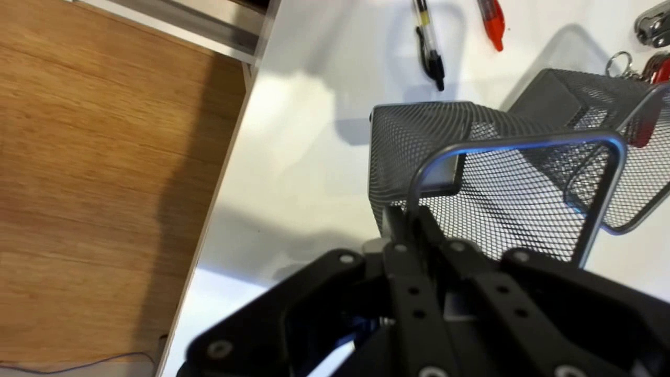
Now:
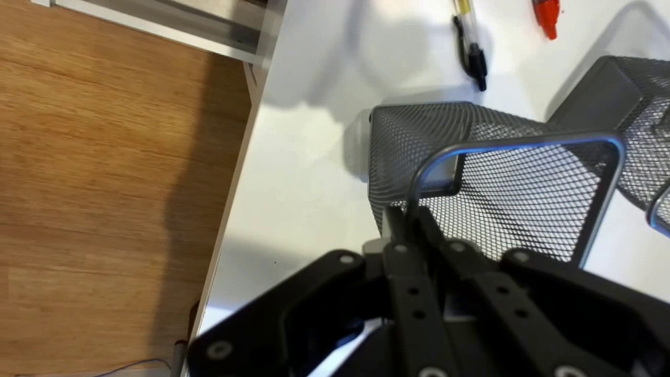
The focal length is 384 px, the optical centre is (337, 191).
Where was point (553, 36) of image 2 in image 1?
[500, 49]
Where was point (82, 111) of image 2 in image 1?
[86, 104]
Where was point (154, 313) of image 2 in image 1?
[140, 306]
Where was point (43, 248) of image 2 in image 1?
[37, 235]
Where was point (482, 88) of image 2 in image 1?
[441, 88]
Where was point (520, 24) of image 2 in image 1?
[473, 37]
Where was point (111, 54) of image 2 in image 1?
[118, 51]
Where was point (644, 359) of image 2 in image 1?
on the gripper
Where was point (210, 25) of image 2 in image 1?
[215, 29]
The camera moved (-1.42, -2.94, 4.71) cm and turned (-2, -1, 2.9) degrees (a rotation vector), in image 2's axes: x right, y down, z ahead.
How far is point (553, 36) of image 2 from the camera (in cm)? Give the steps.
In image 1: (500, 49)
Lens distortion: small
Without the rotation = (500, 49) rotated by (2, 1, -2.9) degrees = (502, 24)
Disparity in x = 502 - 553 = -51 px
Pixels from centre = 502 - 337 = 165 px
Depth = (focal length * move right - pixels from centre * move ahead) / disparity = (384 * (-1.42) - 165 * 4.71) / (-51) = (-545.28 - 777.15) / (-51) = -1322.43 / (-51) = 25.9 cm
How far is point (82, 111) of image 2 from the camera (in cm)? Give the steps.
In image 1: (86, 104)
Lens distortion: small
Without the rotation = (86, 104) rotated by (2, 1, -2.9) degrees = (89, 104)
Disparity in x = 89 - 82 = 7 px, too small to triangulate
Depth ≈ 87.7 cm
